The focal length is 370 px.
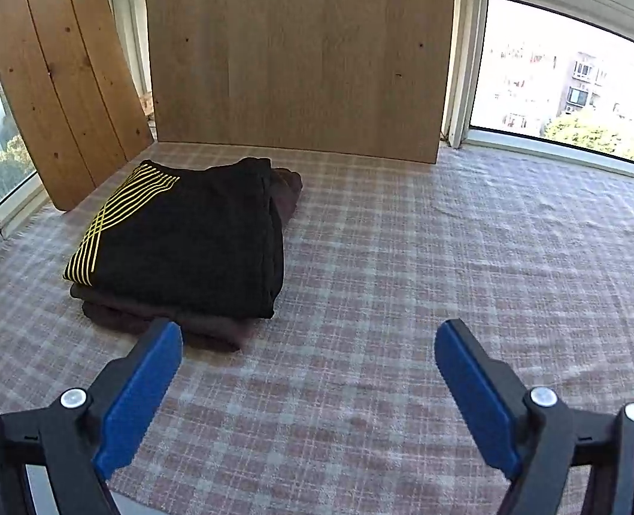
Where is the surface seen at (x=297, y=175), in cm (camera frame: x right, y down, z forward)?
(-2.8, -11.9, 52.9)

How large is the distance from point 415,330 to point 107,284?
12.75 inches

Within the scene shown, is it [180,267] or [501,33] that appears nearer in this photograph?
[180,267]

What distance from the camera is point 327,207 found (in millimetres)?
520

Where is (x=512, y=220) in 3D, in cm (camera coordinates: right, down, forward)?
(30.2, -5.1, 50.9)

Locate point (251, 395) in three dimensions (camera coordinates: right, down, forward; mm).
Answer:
(-58, 126, 314)

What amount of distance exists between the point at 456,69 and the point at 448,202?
270 millimetres

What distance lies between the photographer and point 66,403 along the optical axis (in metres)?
0.066

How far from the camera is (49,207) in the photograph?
0.507 m

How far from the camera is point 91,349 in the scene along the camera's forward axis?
333 mm

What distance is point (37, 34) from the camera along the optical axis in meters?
0.368

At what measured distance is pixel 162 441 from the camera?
27.3 centimetres

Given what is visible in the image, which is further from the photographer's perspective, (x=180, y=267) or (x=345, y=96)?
(x=345, y=96)

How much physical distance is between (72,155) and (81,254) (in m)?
0.253

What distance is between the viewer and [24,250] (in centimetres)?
43.3

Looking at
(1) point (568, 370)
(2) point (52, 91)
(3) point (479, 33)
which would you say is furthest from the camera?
(3) point (479, 33)

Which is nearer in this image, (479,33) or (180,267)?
(180,267)

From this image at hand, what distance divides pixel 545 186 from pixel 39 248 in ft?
2.842

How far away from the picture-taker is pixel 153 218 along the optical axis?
0.398 m

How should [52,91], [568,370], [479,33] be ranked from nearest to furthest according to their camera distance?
[568,370] < [52,91] < [479,33]

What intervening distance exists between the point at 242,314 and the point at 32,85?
0.476 meters

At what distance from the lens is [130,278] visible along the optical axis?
0.340m

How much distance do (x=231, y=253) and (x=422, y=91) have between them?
16.70 inches
